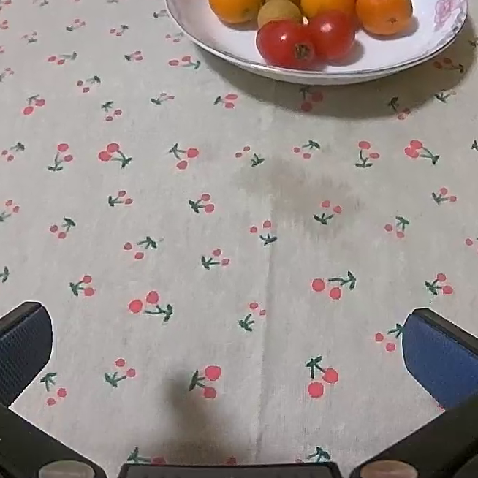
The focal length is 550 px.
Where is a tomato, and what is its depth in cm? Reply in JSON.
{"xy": [283, 42], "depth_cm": 28.7}
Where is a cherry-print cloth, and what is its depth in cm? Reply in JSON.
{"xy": [230, 243], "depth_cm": 25.5}
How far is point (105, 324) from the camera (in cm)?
23.3
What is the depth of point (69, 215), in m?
0.268
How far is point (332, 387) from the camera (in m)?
0.211
